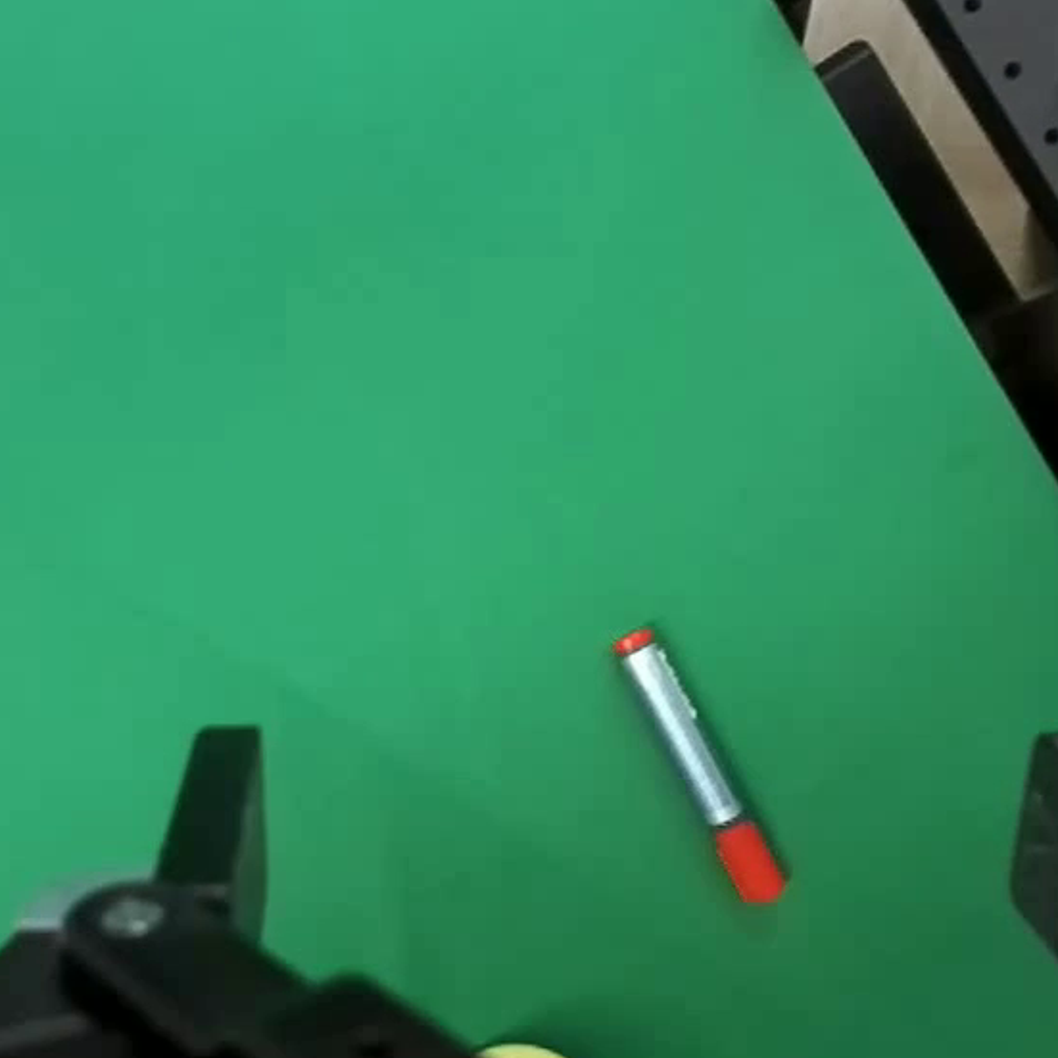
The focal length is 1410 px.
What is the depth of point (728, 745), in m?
0.611
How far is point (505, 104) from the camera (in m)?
0.600
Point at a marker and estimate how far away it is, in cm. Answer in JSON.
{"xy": [648, 665], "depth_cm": 59.8}
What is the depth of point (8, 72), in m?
0.653
